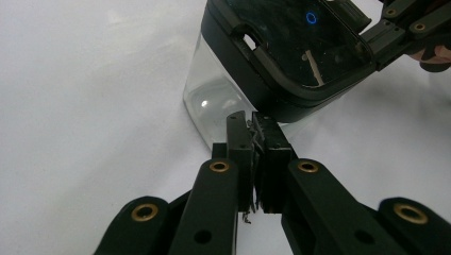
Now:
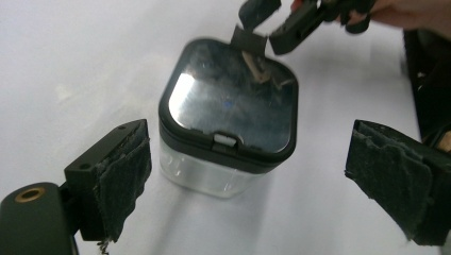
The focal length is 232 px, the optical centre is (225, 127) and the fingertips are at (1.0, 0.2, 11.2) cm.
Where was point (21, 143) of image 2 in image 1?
[65, 51]
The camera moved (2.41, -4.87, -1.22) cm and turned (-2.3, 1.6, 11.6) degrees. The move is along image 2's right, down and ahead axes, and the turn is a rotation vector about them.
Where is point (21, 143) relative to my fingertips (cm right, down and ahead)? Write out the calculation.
Match in image 1: (65, 51)
Lens distortion: small
With the camera's turn undone = (65, 51) rotated by (2.3, -1.6, -11.6) degrees = (40, 75)
Disparity in y = 75 - 143 = -68 px
Pixels from centre = 75 - 127 = -52 px
Depth = (focal length · move down - pixels from centre · move ahead) / disparity = (232 · (-4.87) - (-52) · (-1.22)) / (-68) = (-1129.84 - 63.44) / (-68) = -1193.28 / (-68) = 17.5 cm
Right of the camera ≈ -15.6 cm
Down from the camera ≈ 1.2 cm
From the fingertips = (right, down, depth) - fingertips = (-15.6, 1.2, 17.5) - (1.0, 0.2, 11.2) = (-16.6, 1.0, 6.3) cm
Between the fingers? no
